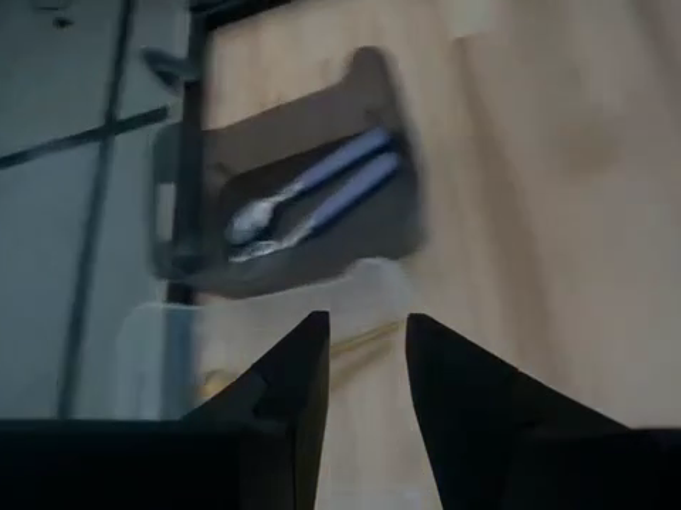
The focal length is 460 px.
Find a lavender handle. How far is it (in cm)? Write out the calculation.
Location: (382, 165)
Endpoints: (309, 224), (396, 155)
Apparent size = √((396 − 309)² + (224 − 155)²) = 111 px
Real size ≈ 8.8 cm
Distance from the camera = focal length × real size ÷ apparent size = 460 × 8.8 ÷ 111 = 36.5 cm
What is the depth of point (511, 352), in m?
0.296
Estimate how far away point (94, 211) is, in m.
1.703
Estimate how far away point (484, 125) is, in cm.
35.8
